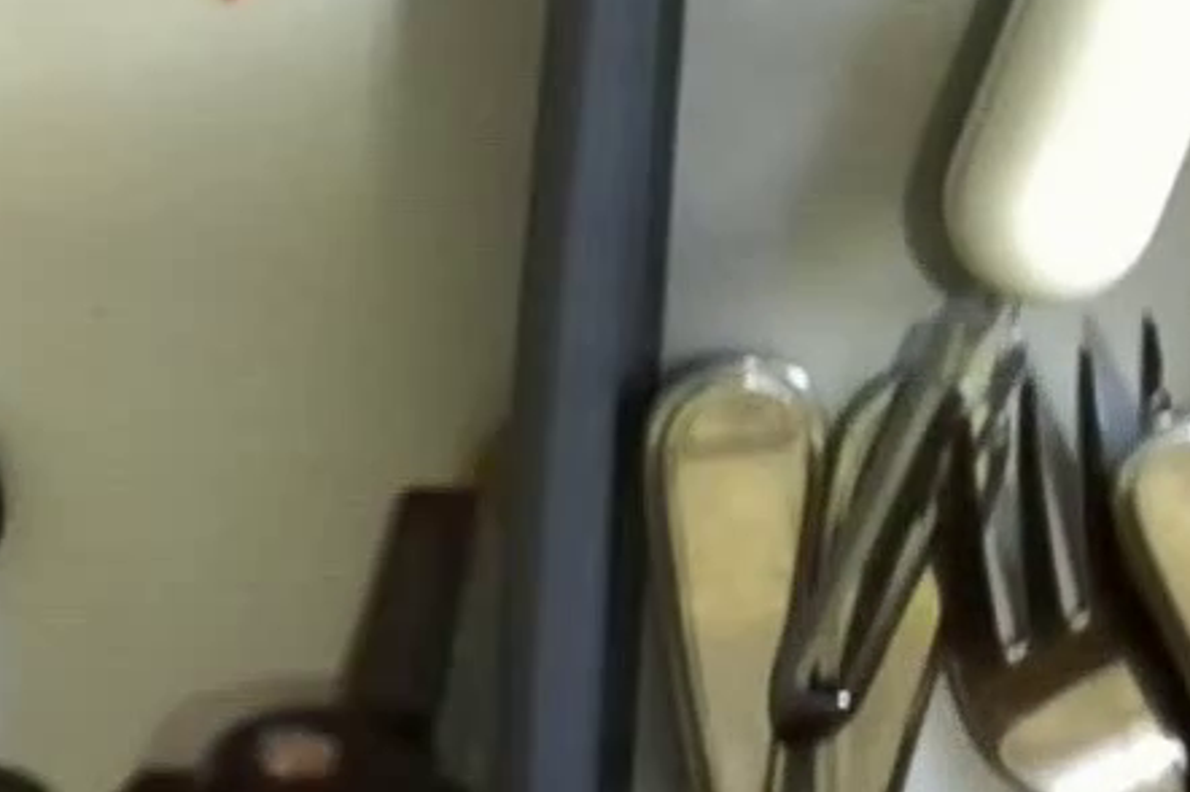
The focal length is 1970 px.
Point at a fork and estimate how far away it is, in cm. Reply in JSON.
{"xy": [1048, 685], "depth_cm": 28.2}
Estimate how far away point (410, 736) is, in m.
0.124
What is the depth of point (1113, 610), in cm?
28.0
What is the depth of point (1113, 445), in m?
0.272
